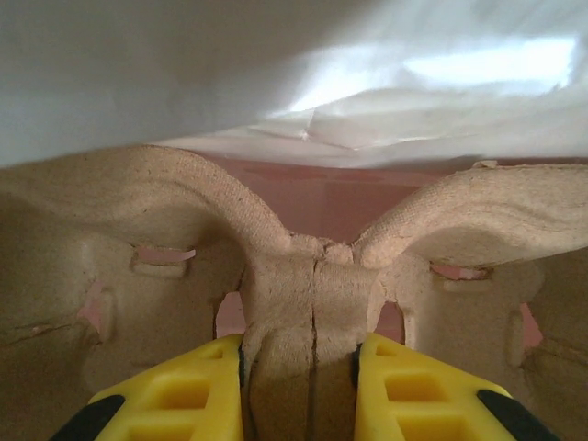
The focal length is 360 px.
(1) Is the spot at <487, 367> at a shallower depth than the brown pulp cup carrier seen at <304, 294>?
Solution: No.
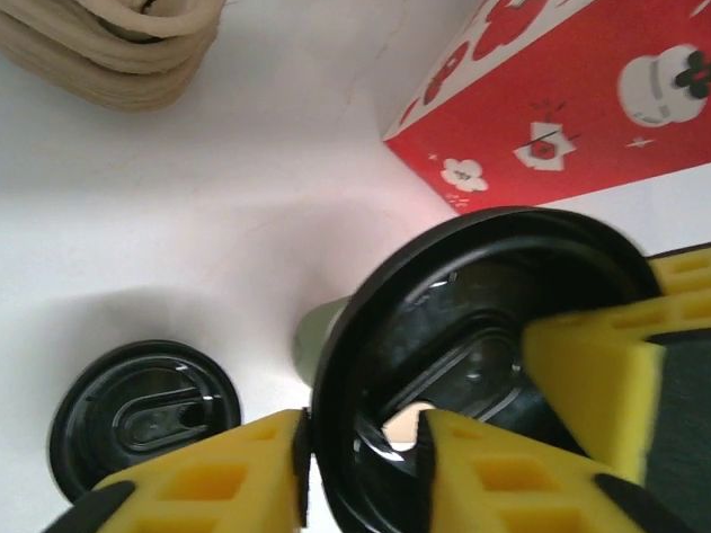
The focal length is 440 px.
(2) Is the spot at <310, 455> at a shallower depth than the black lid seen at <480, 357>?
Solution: Yes.
